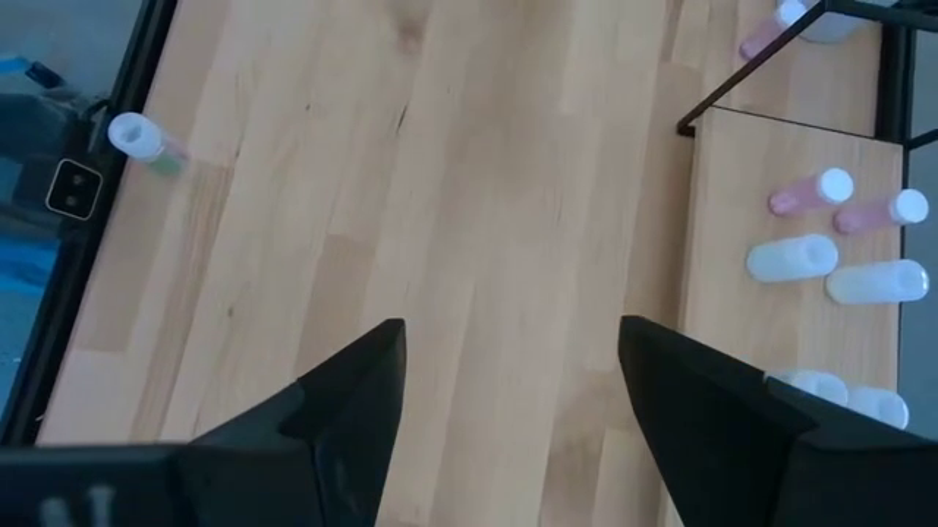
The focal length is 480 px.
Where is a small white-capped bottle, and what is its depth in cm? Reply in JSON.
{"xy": [793, 258], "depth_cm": 36.4}
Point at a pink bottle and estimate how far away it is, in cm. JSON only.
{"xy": [822, 191], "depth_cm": 36.4}
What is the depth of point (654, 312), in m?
0.45
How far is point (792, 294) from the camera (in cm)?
41.3
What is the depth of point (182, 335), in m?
0.41
